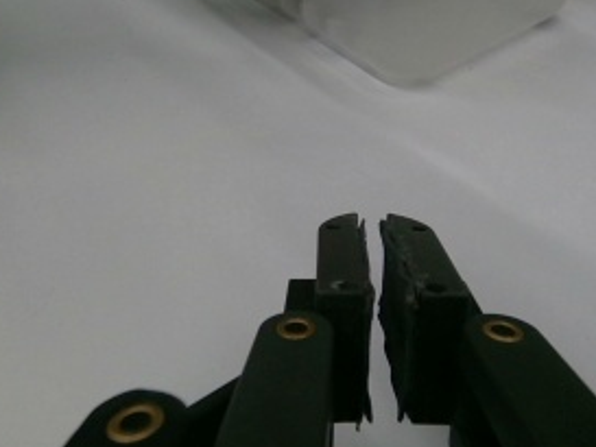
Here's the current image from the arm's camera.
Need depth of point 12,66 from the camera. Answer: 28 cm
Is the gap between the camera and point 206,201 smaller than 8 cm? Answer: no
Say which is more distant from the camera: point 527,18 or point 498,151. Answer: point 527,18
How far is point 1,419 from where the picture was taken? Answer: 14 cm
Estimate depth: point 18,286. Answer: 18 cm
